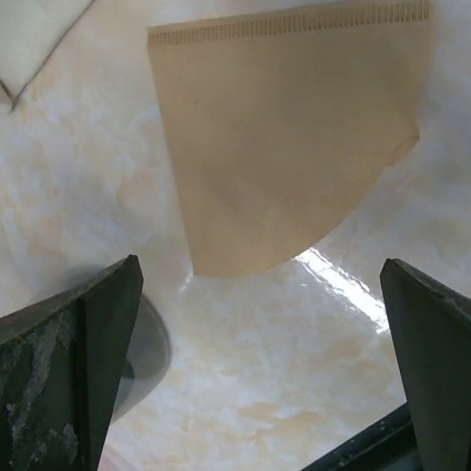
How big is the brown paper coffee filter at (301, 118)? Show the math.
Real size ≈ 9.5 cm
Edge pixels: (287, 10), (318, 240)
Size in pixels = √((318 − 287)² + (240 − 10)²) = 232 px
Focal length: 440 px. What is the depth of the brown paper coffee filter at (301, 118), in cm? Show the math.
Distance = focal length × real size ÷ size in pixels = 440 × 9.5 ÷ 232 = 18.0 cm
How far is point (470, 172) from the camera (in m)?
0.16
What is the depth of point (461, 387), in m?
0.09
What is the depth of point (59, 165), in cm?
23.6
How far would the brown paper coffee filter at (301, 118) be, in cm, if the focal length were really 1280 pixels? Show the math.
Distance = focal length × real size ÷ size in pixels = 1280 × 9.5 ÷ 232 = 52.4 cm
